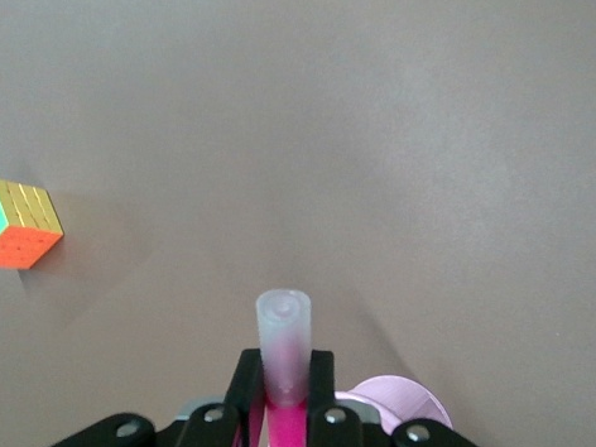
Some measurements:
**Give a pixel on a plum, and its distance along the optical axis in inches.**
no plum in view

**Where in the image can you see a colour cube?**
(6, 224)

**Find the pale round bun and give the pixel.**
pale round bun not found

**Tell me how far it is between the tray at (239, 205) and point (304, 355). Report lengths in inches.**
no tray in view

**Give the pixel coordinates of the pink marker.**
(284, 349)

